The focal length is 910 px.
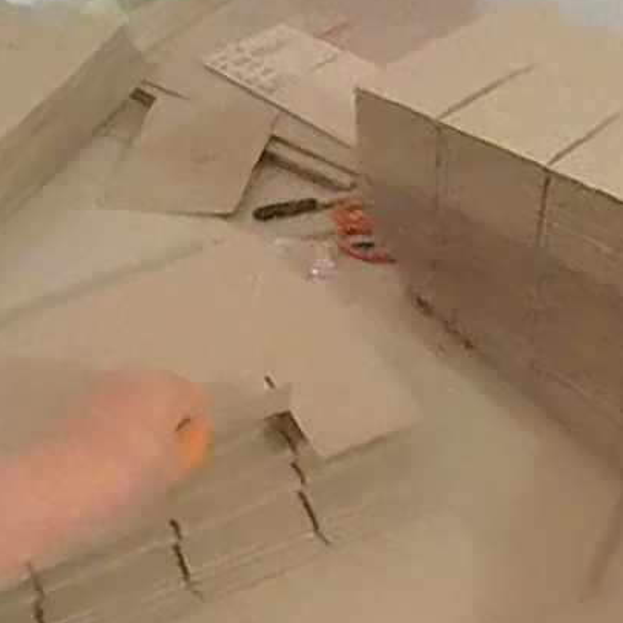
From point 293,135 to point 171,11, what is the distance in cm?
39.3

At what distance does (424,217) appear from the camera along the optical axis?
0.628m

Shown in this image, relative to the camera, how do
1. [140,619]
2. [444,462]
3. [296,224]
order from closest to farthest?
[140,619], [444,462], [296,224]

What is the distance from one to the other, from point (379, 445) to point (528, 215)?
17.5 centimetres

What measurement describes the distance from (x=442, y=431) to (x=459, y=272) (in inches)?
4.42

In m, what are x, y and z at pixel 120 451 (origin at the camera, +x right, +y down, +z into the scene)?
(-0.090, 0.067, 0.441)

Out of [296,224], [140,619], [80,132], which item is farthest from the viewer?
[80,132]

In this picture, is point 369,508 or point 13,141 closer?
point 369,508

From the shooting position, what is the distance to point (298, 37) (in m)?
0.985

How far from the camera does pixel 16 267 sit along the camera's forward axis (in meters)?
0.847

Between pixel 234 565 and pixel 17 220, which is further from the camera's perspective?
pixel 17 220

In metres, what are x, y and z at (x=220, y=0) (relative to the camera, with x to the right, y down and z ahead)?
(-0.111, -0.387, 1.188)

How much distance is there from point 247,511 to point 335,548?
5.8 centimetres

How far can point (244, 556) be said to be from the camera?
0.544 metres

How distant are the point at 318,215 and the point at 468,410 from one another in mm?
274

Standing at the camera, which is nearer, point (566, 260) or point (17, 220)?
point (566, 260)

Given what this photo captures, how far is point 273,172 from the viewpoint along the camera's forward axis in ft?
2.839

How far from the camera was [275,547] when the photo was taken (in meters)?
0.548

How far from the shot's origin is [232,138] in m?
0.874

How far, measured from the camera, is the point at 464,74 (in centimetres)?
60.1

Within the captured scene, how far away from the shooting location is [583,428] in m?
0.586

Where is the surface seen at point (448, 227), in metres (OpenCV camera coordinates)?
(0.093, -0.056, 0.611)

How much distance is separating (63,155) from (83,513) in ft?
1.747
